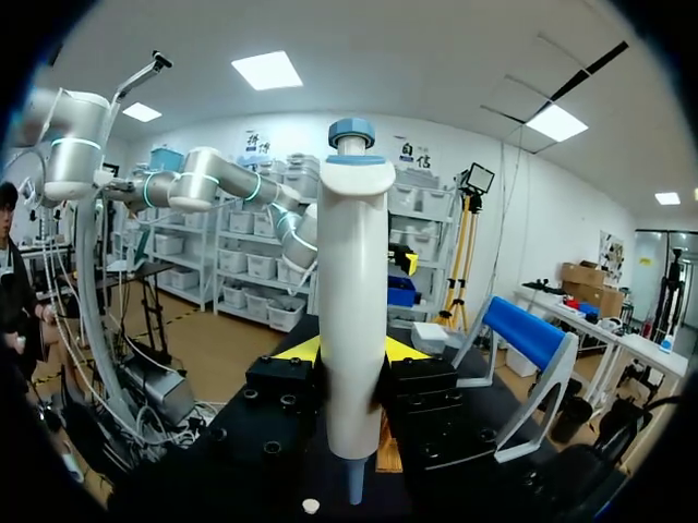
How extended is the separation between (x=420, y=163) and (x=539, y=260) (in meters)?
2.083

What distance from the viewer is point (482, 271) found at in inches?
96.57

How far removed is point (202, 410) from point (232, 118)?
348.2 centimetres

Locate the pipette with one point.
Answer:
[354, 316]

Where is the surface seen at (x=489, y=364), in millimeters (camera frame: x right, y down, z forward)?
(373, 302, 501)

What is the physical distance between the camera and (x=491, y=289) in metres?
2.425

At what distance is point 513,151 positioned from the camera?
2296 mm

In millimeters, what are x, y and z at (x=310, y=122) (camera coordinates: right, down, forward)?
(-547, -1662, 2515)

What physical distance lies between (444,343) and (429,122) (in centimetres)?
262.9

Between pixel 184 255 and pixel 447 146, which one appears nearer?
pixel 447 146

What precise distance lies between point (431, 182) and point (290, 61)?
6.470 ft

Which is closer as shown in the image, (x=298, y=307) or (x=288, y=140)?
(x=298, y=307)

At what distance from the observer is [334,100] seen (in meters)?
2.236

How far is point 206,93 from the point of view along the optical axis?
6.087ft

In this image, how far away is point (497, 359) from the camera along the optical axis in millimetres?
1993

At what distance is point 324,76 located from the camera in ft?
5.811

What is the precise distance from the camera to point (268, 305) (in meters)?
2.073

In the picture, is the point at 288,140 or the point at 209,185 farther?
the point at 288,140
